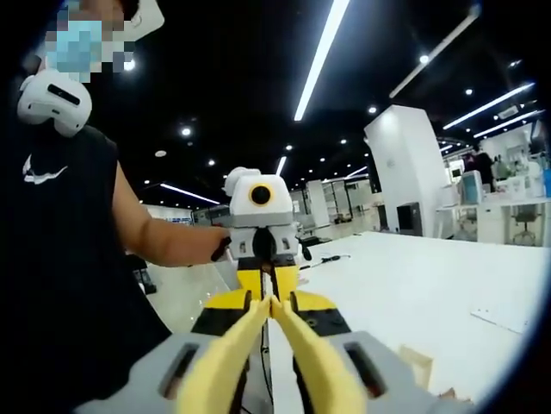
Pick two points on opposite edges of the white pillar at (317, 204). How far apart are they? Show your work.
Actual size ≈ 153.2 cm
Endpoints: (313, 181), (322, 226)
Size in pixels = sqrt((322 - 313)^2 + (226 - 181)^2) = 46 px
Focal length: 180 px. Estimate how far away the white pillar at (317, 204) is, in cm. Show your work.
Distance = focal length * actual size / size in pixels = 180 * 153.2 / 46 = 599.5 cm
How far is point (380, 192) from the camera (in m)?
3.201
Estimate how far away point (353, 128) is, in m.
3.240
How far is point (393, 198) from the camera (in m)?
2.742
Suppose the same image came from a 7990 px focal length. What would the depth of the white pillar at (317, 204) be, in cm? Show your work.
Distance = focal length * actual size / size in pixels = 7990 * 153.2 / 46 = 26610.2 cm
